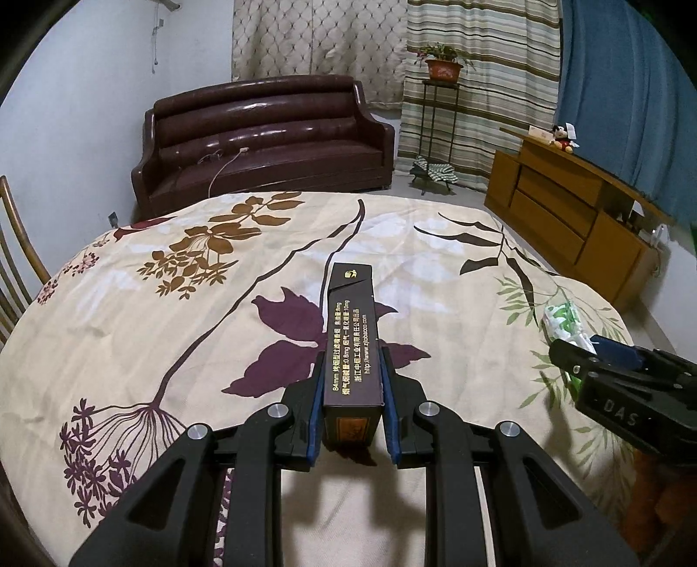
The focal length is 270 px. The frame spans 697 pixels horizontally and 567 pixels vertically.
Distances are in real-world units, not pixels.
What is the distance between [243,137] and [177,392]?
6.836 feet

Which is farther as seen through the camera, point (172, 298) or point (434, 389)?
point (172, 298)

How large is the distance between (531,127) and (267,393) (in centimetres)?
200.7

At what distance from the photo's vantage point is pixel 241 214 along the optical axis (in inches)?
14.03

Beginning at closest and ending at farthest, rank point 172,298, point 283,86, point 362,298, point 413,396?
point 413,396 < point 362,298 < point 172,298 < point 283,86

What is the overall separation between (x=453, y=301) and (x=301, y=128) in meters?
2.125

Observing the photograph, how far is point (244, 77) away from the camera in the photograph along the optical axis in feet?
5.346

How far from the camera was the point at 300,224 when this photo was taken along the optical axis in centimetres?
32.7

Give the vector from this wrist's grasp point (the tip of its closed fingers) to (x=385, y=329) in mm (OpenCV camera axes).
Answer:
(24, -10, 53)

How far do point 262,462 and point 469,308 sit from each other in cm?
19.0

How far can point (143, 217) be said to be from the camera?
4.100 ft

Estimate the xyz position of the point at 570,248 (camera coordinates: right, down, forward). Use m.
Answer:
(1.222, -0.250, 1.106)

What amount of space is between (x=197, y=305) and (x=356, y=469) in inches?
6.79

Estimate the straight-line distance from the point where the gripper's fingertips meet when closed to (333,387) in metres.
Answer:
0.038

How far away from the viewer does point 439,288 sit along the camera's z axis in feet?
0.710

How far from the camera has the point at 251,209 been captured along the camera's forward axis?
0.371m

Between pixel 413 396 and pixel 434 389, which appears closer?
pixel 413 396

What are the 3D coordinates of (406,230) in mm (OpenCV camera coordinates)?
(67, -77, 318)

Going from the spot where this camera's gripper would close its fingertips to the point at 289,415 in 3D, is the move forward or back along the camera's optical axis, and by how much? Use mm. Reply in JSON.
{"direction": "back", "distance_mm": 56}

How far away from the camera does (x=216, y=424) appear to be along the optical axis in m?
0.125

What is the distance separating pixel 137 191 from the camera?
1.150 meters

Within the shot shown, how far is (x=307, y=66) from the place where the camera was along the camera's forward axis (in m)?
1.658

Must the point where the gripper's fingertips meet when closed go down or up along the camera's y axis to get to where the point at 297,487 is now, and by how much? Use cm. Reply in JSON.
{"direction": "down", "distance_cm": 6.1}

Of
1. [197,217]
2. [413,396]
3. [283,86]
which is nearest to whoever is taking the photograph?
[413,396]

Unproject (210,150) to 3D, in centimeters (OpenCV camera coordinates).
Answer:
(-104.8, -105.3, 157.0)

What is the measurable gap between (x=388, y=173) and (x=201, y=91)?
5.407 ft

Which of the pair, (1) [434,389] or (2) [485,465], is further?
(1) [434,389]
